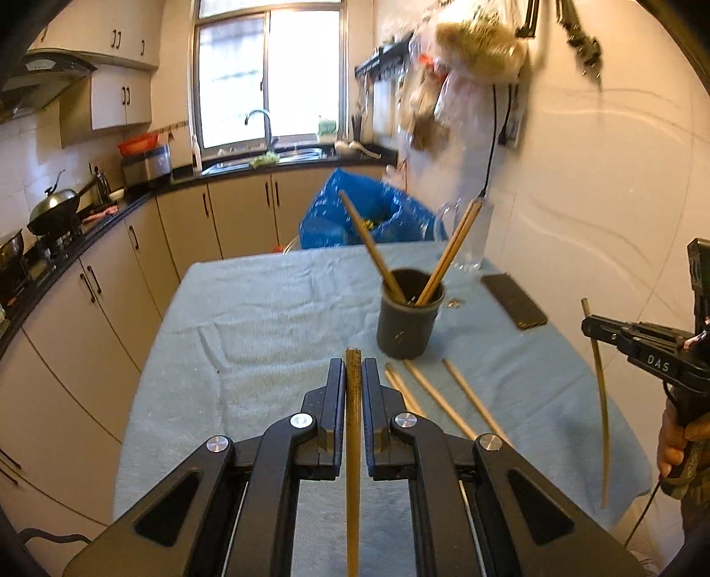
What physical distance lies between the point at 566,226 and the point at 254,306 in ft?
2.17

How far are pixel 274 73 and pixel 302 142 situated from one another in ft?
2.03

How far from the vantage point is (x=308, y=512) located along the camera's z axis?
0.20 metres

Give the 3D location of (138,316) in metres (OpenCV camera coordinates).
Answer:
(-1.051, 0.100, 1.025)

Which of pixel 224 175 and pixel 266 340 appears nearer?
pixel 266 340

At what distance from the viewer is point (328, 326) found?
41.3 cm

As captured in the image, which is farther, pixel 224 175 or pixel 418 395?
pixel 224 175

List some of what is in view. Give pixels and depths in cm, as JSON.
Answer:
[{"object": "dark utensil cup", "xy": [408, 319], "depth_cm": 31.7}, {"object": "blue bag", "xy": [325, 216], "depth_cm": 80.8}, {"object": "wooden chopstick", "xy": [353, 444], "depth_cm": 11.1}, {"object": "blue-grey cloth", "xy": [266, 319], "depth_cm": 42.0}]

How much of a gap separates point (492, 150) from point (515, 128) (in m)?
0.12

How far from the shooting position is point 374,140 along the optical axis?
1.69 metres

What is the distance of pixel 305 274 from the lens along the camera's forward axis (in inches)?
20.86

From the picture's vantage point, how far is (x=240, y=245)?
150.8cm

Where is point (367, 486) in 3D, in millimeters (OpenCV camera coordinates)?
(14, 189, 222)

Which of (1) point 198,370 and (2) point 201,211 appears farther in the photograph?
(2) point 201,211

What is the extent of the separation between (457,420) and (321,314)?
26.1 centimetres

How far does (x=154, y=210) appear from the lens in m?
1.19

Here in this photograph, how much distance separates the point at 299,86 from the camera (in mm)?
1521

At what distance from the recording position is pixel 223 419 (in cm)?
27.3
